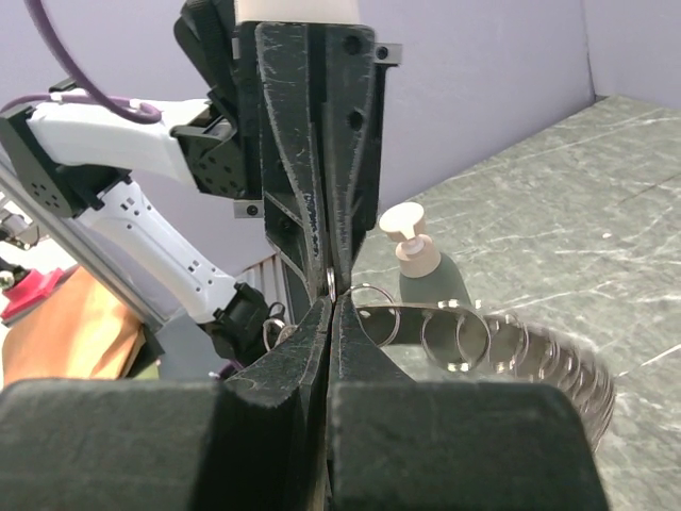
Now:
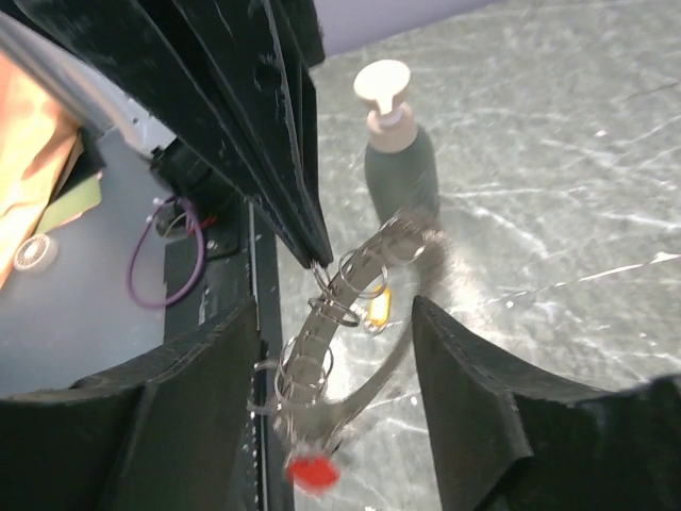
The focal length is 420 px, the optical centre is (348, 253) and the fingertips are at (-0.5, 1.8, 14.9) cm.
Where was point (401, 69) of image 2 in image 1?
[417, 207]
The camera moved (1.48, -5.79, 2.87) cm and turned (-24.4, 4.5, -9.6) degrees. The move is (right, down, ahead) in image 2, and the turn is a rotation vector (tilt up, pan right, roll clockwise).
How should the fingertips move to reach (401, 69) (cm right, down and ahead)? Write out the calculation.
Same point in image 1: (417, 207)
Lens distortion: small
With the camera's turn undone = (417, 207) rotated by (24.4, -4.5, 9.6) degrees = (415, 19)
Parallax in y = 19 - 69 = -50 px
Pixels from centre = 19 - 253 = -234 px
Depth = (focal length * move down - pixels from centre * move ahead) / parallax = (420 * (-5.79) - (-234) * 2.87) / (-50) = (-2431.8 - (-671.58)) / (-50) = -1760.22 / (-50) = 35.2 cm
Right of the camera = (x - centre x) * depth / focal length = (401 - 348) * 35.2 / 420 = 4.4 cm
Down from the camera = (y - centre y) * depth / focal length = (69 - 253) * 35.2 / 420 = -15.4 cm
From the fingertips = (right, down, depth) - fingertips = (4.4, -15.4, 35.2) - (-0.5, 1.8, 14.9) = (4.9, -17.2, 20.3) cm
Between the fingers? no
